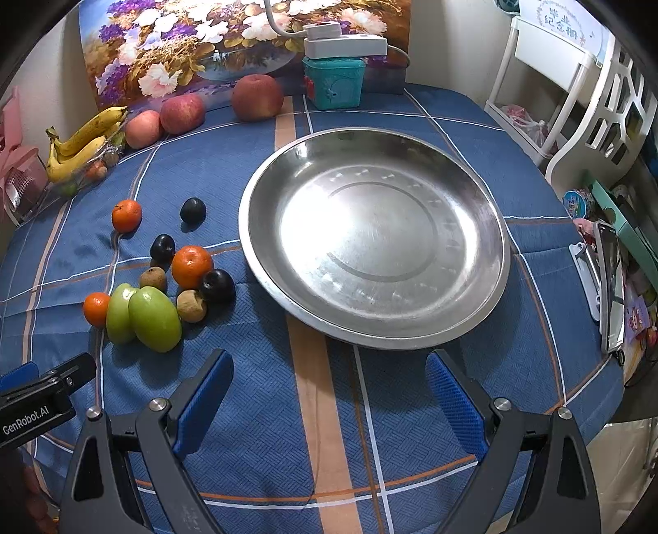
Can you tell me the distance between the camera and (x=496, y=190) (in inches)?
10.12

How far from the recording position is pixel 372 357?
173 mm

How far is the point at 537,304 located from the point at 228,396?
11.55 inches

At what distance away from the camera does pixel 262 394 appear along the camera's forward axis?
0.16 meters

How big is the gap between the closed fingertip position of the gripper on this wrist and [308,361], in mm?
50

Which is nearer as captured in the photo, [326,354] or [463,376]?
[463,376]

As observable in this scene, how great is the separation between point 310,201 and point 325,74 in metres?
0.21

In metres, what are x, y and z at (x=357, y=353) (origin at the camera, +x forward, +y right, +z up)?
(0.175, 0.021, -0.051)

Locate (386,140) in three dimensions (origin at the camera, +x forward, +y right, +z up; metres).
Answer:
(0.246, 0.066, 0.160)

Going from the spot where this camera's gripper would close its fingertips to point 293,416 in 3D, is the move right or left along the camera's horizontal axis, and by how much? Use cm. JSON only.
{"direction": "left", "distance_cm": 2.5}

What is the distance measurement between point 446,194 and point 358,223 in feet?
0.36

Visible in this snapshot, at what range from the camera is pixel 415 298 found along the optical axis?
19.4 centimetres

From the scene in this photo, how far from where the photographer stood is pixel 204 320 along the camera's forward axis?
182 millimetres

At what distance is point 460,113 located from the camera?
35.3cm

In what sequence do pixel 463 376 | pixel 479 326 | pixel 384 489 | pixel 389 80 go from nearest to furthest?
pixel 463 376
pixel 384 489
pixel 479 326
pixel 389 80

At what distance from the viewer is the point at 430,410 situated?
0.508 ft

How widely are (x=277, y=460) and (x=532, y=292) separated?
27.6 centimetres

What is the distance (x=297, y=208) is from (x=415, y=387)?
18.6cm

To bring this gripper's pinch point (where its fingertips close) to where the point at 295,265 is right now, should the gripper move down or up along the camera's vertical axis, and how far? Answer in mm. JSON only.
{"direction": "up", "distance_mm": 50}

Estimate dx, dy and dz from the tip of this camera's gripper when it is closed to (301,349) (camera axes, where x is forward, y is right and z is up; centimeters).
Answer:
(4.6, -2.0, -1.2)

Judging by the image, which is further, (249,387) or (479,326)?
(479,326)

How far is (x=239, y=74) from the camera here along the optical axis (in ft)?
0.98

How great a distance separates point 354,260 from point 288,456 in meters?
0.16

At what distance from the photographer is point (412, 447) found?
0.469ft

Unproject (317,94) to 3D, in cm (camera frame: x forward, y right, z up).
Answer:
(30.2, -1.7, 28.1)

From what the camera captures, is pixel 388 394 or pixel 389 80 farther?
pixel 389 80

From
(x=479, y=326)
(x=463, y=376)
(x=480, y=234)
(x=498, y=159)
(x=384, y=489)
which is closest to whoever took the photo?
(x=463, y=376)
